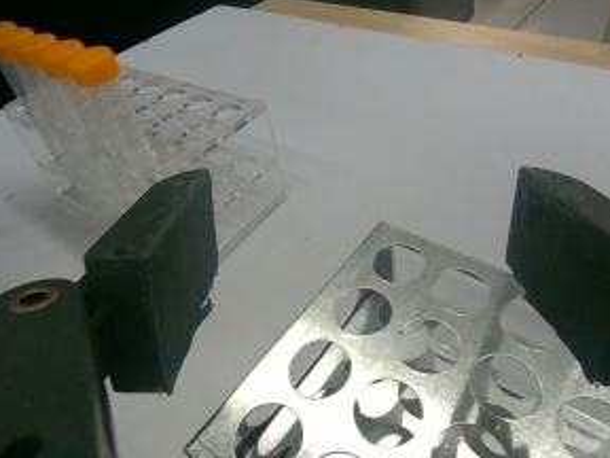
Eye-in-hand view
Is a small leftward camera yaw a good way to centre the orange cap at <94, 71>? Yes
Would the orange cap at <94, 71> be on the right or left hand side of a person looking over the camera's shoulder? Left
